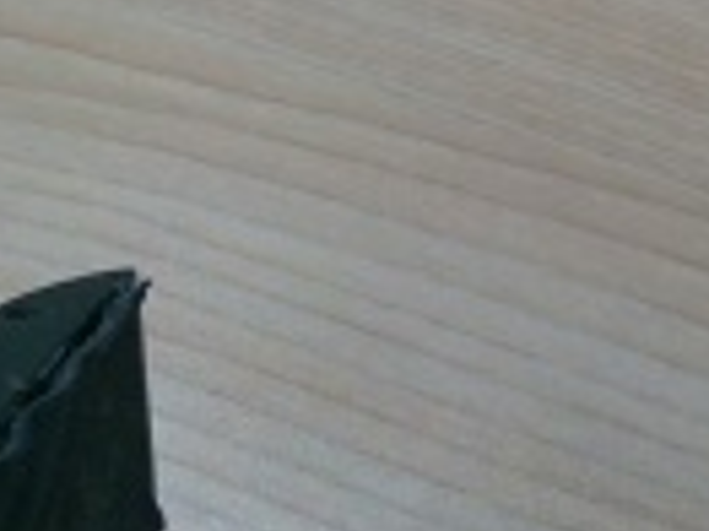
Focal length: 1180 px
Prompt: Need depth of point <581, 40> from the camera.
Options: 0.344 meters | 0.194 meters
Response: 0.194 meters

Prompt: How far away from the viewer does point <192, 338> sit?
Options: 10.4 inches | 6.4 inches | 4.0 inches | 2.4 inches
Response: 6.4 inches

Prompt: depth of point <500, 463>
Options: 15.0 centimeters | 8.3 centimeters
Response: 15.0 centimeters

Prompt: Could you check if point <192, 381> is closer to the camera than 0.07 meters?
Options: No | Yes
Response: No

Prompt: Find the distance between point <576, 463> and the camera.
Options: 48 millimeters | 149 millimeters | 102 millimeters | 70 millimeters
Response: 149 millimeters

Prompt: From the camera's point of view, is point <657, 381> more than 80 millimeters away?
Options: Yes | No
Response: Yes

